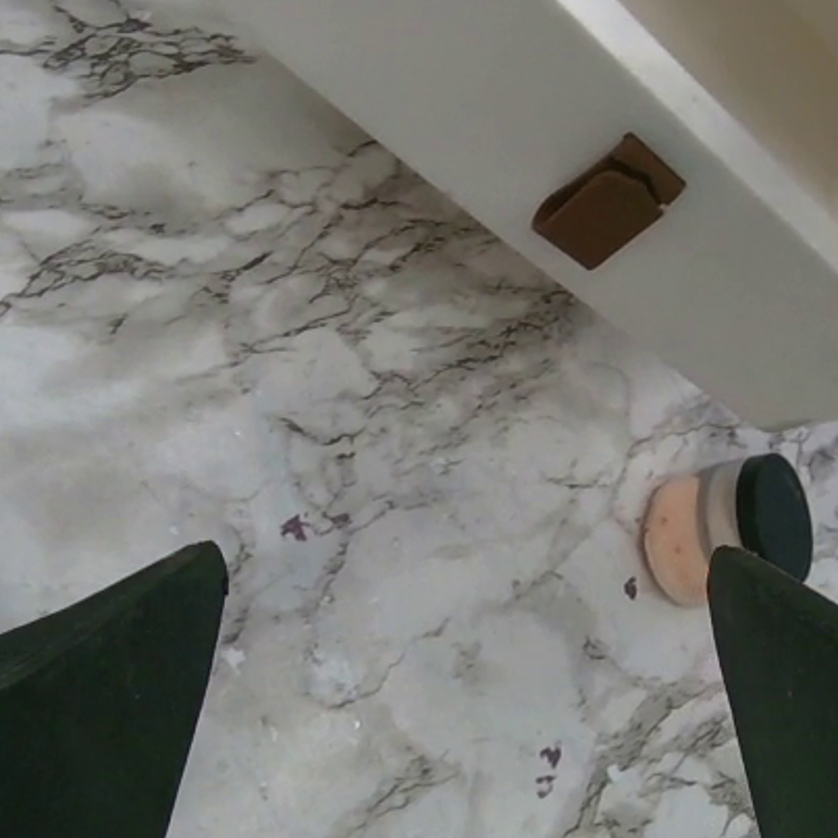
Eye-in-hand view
the compact at (728,529) depth along approach from the gripper tips	12.3 cm
lateral correction for the compact at (728,529)	10.5 cm right
